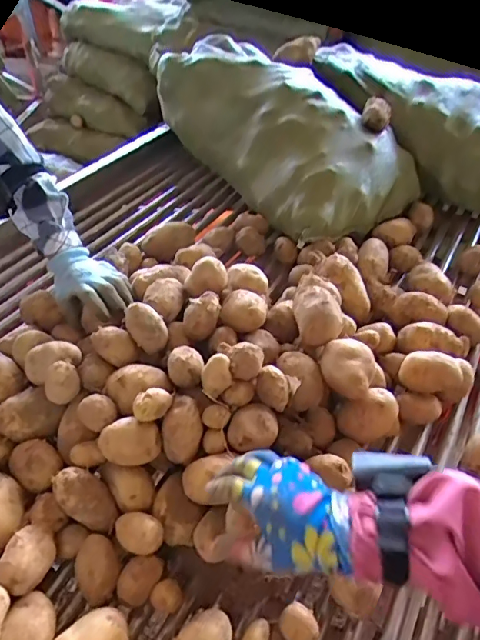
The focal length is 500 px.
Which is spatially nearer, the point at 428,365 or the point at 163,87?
the point at 428,365

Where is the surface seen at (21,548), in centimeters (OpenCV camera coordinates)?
(-22.0, 23.0, 50.4)

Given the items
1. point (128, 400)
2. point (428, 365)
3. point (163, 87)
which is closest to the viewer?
point (128, 400)

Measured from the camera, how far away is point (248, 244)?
1.020 metres

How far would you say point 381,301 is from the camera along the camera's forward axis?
873 millimetres

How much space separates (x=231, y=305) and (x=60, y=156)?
2.316 m

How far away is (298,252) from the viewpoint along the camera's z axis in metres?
0.981

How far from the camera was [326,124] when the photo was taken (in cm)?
108.6

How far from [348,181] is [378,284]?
0.793ft

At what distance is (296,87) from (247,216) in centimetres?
35.8

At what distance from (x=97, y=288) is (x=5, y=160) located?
0.887 feet

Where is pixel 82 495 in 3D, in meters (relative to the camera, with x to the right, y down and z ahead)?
(-0.172, 0.193, 0.550)

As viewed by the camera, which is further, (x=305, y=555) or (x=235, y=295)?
(x=235, y=295)

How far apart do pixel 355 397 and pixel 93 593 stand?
0.372m

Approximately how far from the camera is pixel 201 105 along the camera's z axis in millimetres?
1224

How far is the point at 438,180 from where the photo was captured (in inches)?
51.10

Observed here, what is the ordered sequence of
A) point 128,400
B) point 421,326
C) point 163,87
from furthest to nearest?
point 163,87
point 421,326
point 128,400

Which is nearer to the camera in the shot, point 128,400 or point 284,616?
point 284,616

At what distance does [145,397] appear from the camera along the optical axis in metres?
0.579

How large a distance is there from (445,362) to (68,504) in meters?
0.518

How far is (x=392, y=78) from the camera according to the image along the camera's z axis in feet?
3.971

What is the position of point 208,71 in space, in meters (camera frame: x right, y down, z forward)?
(-0.074, -0.576, 1.166)

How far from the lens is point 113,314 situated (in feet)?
2.471
